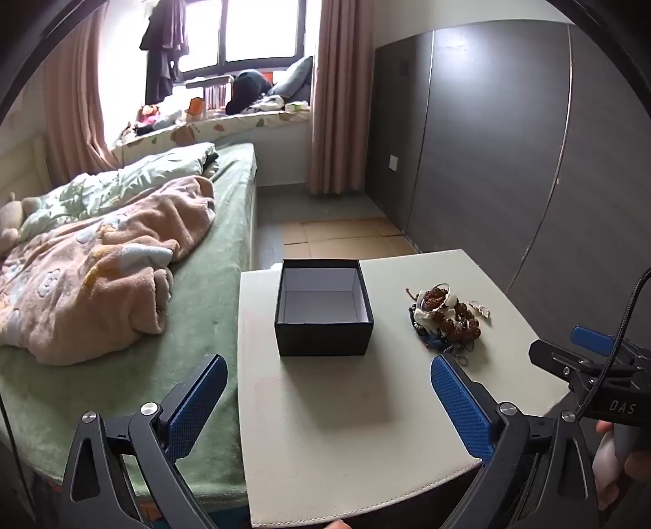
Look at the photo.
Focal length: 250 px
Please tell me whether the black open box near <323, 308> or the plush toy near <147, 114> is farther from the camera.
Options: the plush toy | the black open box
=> the plush toy
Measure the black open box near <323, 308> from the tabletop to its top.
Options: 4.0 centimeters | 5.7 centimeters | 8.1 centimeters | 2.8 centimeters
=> 5.7 centimeters
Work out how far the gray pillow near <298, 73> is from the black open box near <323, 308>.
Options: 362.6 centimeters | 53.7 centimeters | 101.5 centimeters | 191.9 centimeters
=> 191.9 centimeters
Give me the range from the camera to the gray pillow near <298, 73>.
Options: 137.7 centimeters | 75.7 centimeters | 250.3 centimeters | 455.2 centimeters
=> 137.7 centimeters
